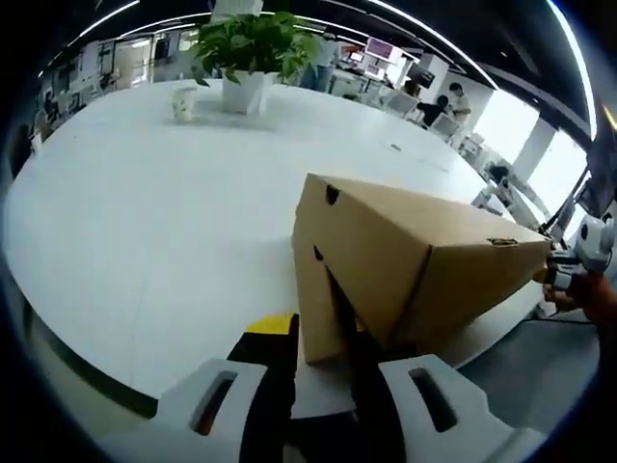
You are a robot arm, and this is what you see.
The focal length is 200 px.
The potted plant located at x=243, y=87 is farther from the camera than the paper cup located at x=183, y=101 by 7.2 cm.
The surface at x=482, y=168 appears at a camera distance of 356.9 cm.
Between the surface at x=453, y=131 and the white table located at x=145, y=212, the lens is nearest to the white table located at x=145, y=212.
The surface at x=194, y=215 appears at a camera distance of 22.8 cm.
The surface at x=169, y=159 lies at roughly 28.6 cm from the camera.
The estimated depth of the surface at x=475, y=126 from the camera is 375.9 cm.
